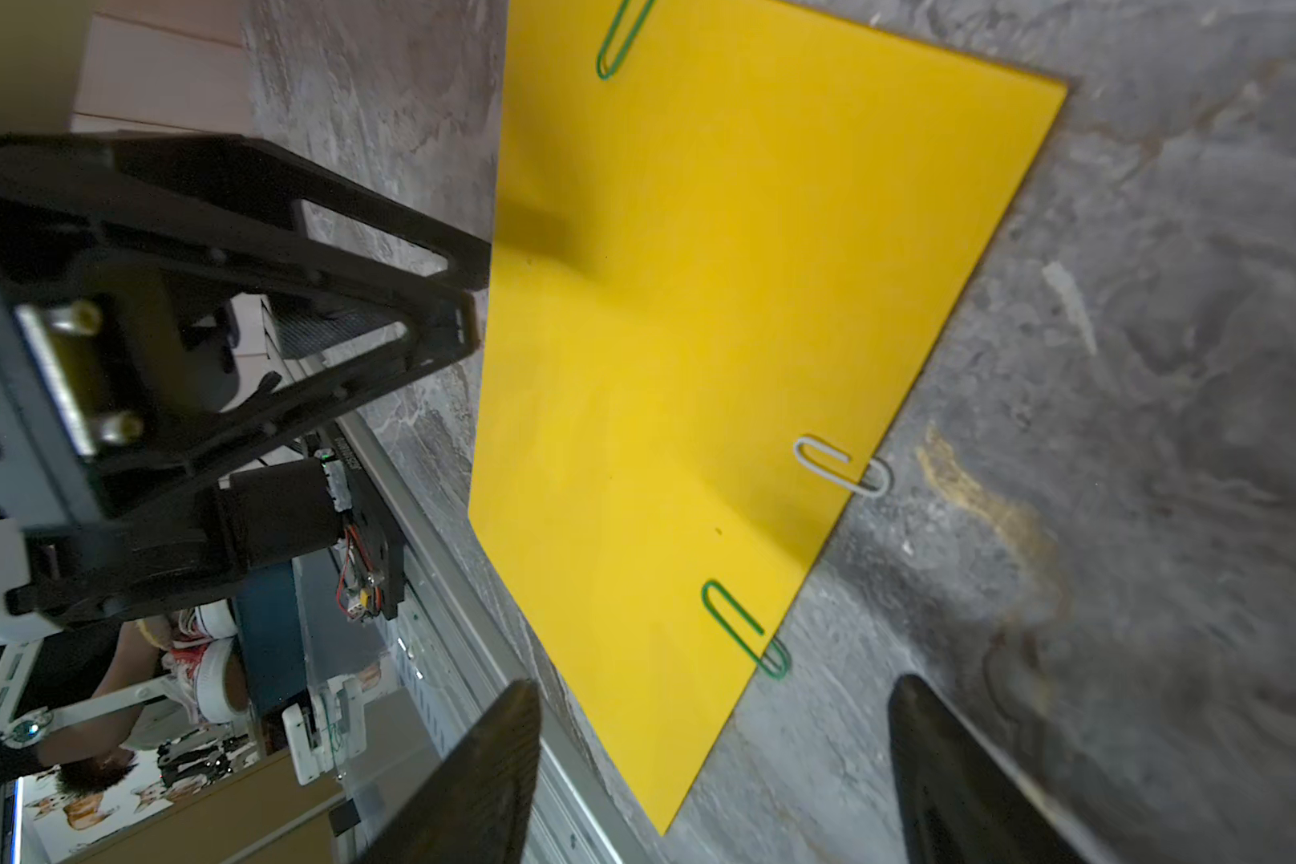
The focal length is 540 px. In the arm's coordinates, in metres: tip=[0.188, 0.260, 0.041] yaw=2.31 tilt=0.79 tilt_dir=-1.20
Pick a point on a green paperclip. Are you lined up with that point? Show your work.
Green paperclip: at (774, 668)
Where the gripper would land if lowered straight down: (825, 626)
Offset right in the image ≈ -0.013 m
Offset up in the image ≈ -0.016 m
Image right, in the arm's axes = (cos(yaw), sin(yaw)) = (cos(2.31), sin(2.31)) = (-0.674, 0.739)
Image up, in the arm's axes = (-sin(yaw), cos(yaw)) = (-0.739, -0.674)
Move = offset right × image right + offset up × image up = -0.013 × (-0.674, 0.739) + (-0.016) × (-0.739, -0.674) = (0.021, 0.001) m
Target = tip + move = (0.188, 0.260) + (0.021, 0.001) = (0.209, 0.261) m
Length of the move = √(0.021² + 0.001²) = 0.021 m
Lined up (within 0.02 m)? 0.021 ≥ 0.02, so no
